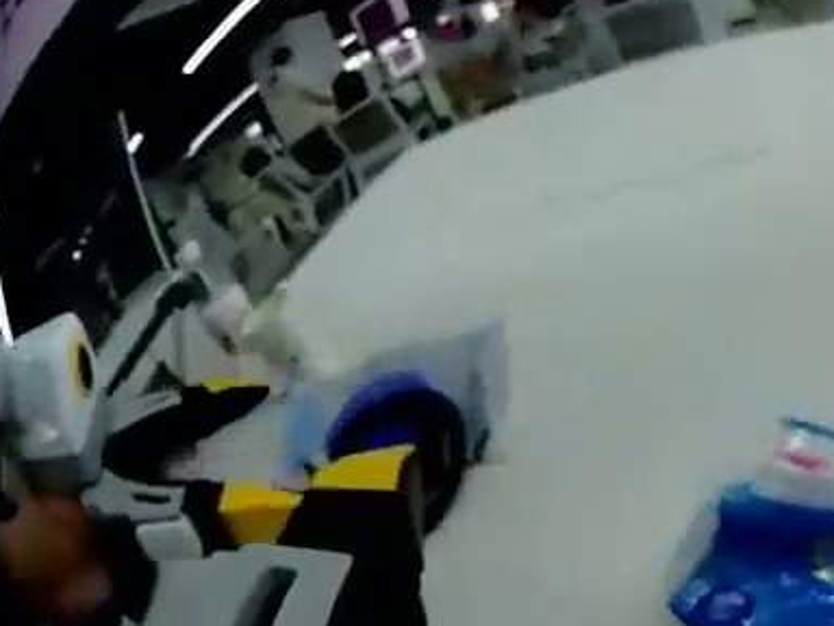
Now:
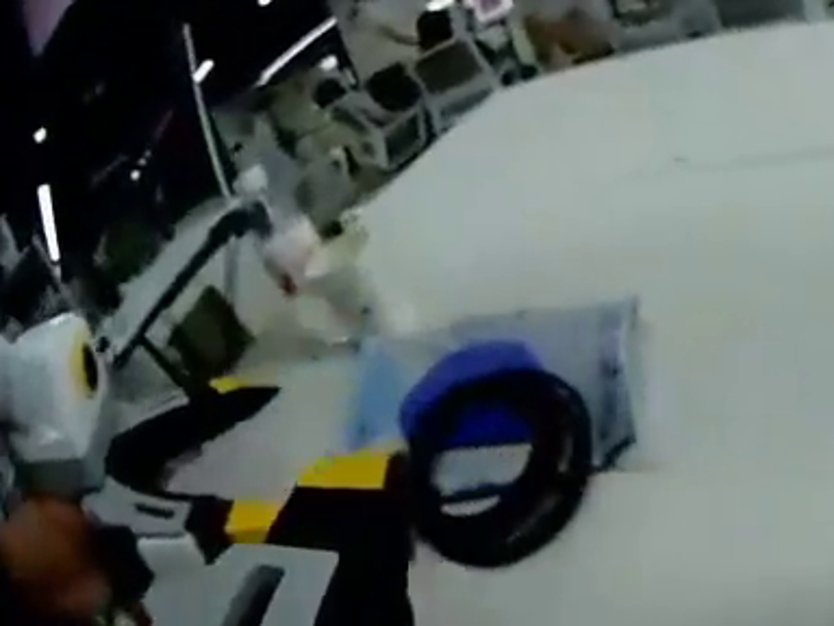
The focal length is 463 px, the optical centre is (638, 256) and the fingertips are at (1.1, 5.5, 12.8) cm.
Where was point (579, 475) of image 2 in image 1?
[456, 475]
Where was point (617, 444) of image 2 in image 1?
[479, 442]
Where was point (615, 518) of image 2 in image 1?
[485, 507]
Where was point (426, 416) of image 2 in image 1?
[339, 441]
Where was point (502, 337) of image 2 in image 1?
[404, 368]
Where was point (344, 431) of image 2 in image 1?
[282, 464]
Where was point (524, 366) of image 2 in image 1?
[416, 389]
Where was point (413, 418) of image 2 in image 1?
[332, 444]
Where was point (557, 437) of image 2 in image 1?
[438, 445]
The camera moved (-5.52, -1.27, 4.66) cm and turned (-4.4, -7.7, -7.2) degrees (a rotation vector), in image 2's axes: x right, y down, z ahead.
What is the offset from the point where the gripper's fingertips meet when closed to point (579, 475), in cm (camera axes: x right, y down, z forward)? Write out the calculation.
Match in image 1: (456, 475)
Lens distortion: too large to triangulate
Depth ≈ 19.5 cm
Right of the camera ≈ -2.7 cm
Down from the camera ≈ 10.1 cm
From the fingertips = (right, down, depth) - fingertips = (-2.7, 10.1, 19.5) - (1.1, 5.5, 12.8) = (-3.8, 4.6, 6.7) cm
Is that point where the fingertips would close? no
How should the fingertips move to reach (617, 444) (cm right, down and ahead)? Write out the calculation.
Match in image 1: (479, 442)
Lens distortion: too large to triangulate
Depth ≈ 19.6 cm
Right of the camera ≈ -0.9 cm
Down from the camera ≈ 8.5 cm
From the fingertips = (right, down, depth) - fingertips = (-0.9, 8.5, 19.6) - (1.1, 5.5, 12.8) = (-2.0, 3.0, 6.8) cm
Is that point where the fingertips would close? no
